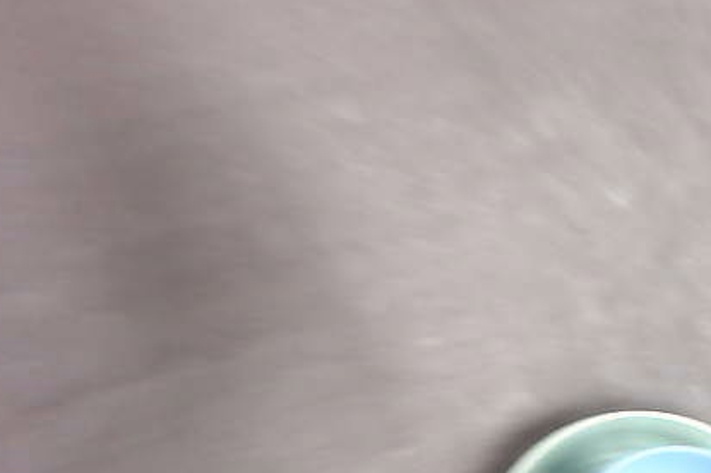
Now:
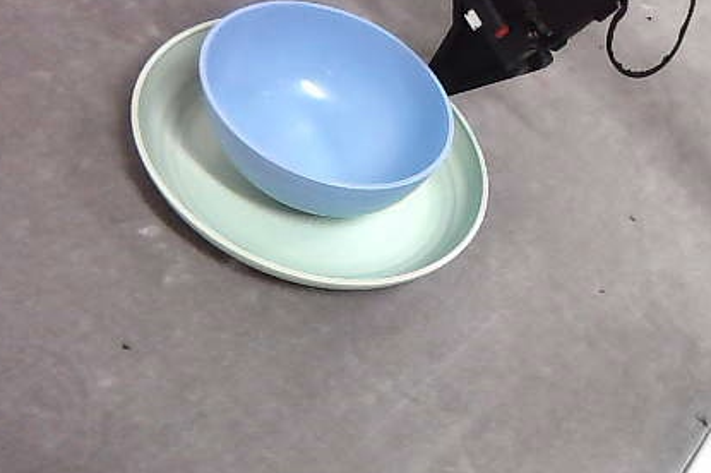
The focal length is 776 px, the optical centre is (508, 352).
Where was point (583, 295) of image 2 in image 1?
out of view
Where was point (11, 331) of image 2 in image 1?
out of view
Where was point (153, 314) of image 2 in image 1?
out of view
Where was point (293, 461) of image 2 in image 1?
out of view
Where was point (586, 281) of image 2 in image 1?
out of view
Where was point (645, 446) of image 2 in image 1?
out of view
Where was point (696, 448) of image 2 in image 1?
out of view
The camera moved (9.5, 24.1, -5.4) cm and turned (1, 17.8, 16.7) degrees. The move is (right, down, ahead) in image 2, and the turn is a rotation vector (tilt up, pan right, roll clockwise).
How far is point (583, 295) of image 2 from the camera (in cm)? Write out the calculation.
In image 1: out of view, so can't triangulate
Estimated depth ≈ 50.4 cm
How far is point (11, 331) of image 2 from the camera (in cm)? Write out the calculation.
In image 1: out of view, so can't triangulate
Estimated depth ≈ 34.6 cm
